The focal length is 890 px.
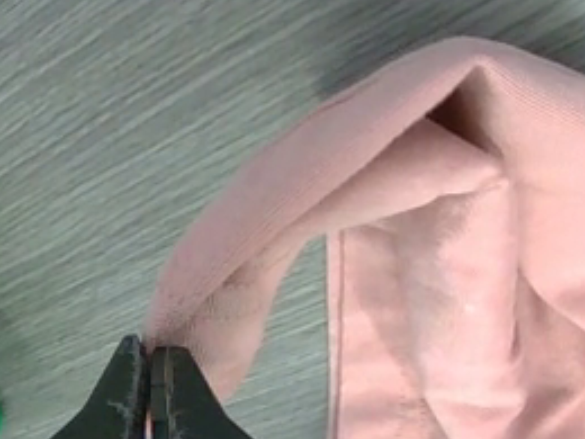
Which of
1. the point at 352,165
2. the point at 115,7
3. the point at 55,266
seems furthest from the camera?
the point at 55,266

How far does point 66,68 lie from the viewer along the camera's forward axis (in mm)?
257

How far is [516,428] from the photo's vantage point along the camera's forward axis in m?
0.259

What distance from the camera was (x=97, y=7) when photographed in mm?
246

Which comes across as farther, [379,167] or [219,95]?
[219,95]

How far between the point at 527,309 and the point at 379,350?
5.0 centimetres

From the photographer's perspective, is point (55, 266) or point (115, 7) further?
point (55, 266)

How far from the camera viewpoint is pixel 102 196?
27.5cm

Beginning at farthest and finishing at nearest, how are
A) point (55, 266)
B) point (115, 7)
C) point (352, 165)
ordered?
1. point (55, 266)
2. point (115, 7)
3. point (352, 165)

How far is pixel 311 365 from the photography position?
0.936ft

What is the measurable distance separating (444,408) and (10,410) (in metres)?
0.168

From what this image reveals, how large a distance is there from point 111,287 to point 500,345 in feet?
0.415

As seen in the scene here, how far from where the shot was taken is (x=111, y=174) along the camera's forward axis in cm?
27.0

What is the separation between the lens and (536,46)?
0.226 meters

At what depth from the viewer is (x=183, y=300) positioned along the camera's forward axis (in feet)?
0.525

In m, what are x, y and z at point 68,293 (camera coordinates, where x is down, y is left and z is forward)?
(0.025, 0.077, 0.296)

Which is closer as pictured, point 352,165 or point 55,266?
point 352,165

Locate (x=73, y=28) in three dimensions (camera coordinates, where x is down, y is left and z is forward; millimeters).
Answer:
(-55, 63, 251)

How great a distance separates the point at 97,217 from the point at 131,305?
3.3 cm

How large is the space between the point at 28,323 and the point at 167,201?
0.079 metres

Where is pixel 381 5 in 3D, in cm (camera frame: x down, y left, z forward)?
(-5.4, -2.2, 22.9)

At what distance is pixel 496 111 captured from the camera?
7.66 inches

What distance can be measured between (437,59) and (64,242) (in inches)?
5.83
